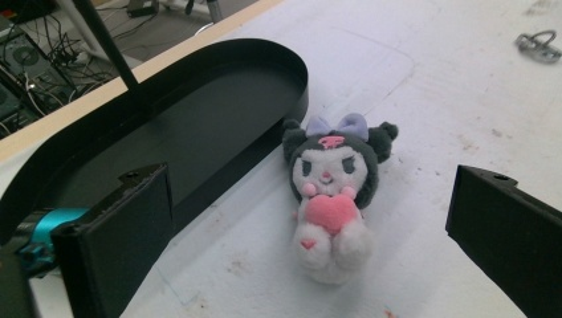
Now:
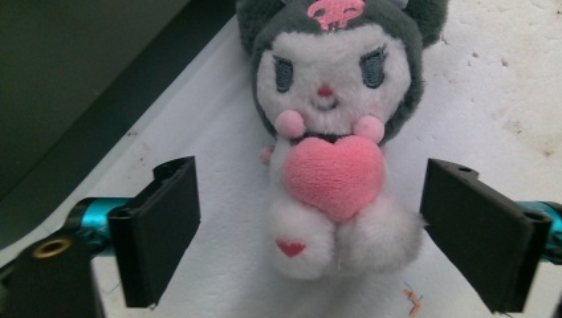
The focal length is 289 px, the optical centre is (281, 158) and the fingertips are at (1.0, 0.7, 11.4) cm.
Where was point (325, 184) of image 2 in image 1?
[325, 211]
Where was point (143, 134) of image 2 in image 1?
[220, 206]
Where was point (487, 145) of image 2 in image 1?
[431, 219]
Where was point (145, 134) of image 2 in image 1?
[221, 206]
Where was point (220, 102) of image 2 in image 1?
[268, 190]
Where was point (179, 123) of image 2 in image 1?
[242, 201]
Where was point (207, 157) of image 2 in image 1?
[258, 220]
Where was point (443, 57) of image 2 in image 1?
[400, 169]
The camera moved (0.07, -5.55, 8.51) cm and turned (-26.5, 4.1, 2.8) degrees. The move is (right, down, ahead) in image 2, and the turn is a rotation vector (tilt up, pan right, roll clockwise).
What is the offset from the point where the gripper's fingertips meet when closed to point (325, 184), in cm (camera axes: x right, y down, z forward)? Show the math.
In image 1: (325, 211)
Lens distortion: small
Corrected for the turn = (325, 211) rotated by (26.5, -4.1, -2.8) degrees = (304, 73)
Parallax in y = 73 − 184 = -111 px
Pixels from centre = 73 − 158 = -85 px
Depth = (focal length × move down − pixels from centre × move ahead) / parallax = (289 × (-5.55) − (-85) × 8.51) / (-111) = (-1603.95 − (-723.35)) / (-111) = -880.6 / (-111) = 7.9 cm
Right of the camera = (x − centre x) × depth / focal length = (325 − 281) × 7.9 / 289 = 1.2 cm
Down from the camera = (y − centre y) × depth / focal length = (184 − 158) × 7.9 / 289 = 0.7 cm
From the fingertips = (right, down, depth) − fingertips = (1.2, 0.7, 7.9) − (1.0, 0.7, 11.4) = (0.2, 0.0, -3.5) cm
Between the fingers? maybe
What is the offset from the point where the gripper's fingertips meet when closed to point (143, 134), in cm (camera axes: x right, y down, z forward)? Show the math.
In image 1: (220, 206)
Lens distortion: small
Corrected for the turn = (220, 206) rotated by (26.5, -4.1, -2.8) degrees = (195, 73)
Parallax in y = 73 − 134 = -61 px
Pixels from centre = 73 − 158 = -85 px
Depth = (focal length × move down − pixels from centre × move ahead) / parallax = (289 × (-5.55) − (-85) × 8.51) / (-61) = (-1603.95 − (-723.35)) / (-61) = -880.6 / (-61) = 14.4 cm
Right of the camera = (x − centre x) × depth / focal length = (143 − 281) × 14.4 / 289 = -6.9 cm
Down from the camera = (y − centre y) × depth / focal length = (134 − 158) × 14.4 / 289 = -1.2 cm
From the fingertips = (right, down, depth) − fingertips = (-6.9, -1.2, 14.4) − (1.0, 0.7, 11.4) = (-7.9, -1.9, 3.0) cm
Between the fingers? no
